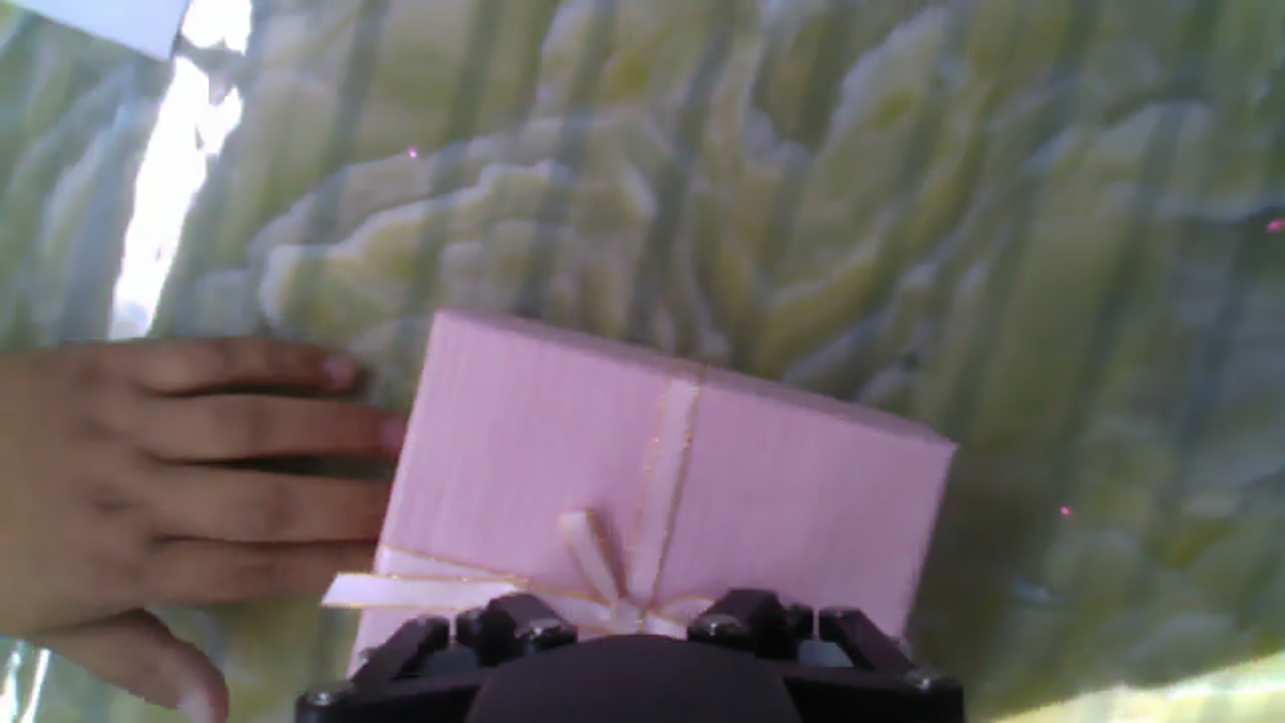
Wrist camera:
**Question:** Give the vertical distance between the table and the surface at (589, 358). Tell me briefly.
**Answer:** Its height is 8.0 cm.

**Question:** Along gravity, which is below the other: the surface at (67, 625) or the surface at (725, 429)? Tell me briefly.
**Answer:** The surface at (67, 625) is lower.

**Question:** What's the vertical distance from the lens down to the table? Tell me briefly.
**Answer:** The camera is at 33.2 cm.

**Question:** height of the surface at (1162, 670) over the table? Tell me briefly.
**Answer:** It's 0.0 cm up.

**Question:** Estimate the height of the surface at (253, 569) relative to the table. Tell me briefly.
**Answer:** It's 5.2 cm up.

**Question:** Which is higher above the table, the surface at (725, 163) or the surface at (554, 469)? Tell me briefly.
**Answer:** It's the surface at (554, 469).

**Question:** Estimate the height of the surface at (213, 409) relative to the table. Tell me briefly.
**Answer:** It's 5.0 cm up.

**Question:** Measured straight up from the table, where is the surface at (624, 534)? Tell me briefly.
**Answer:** It's 8.2 cm up.

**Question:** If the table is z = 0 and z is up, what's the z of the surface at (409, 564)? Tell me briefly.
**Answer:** It's 8.3 cm up.

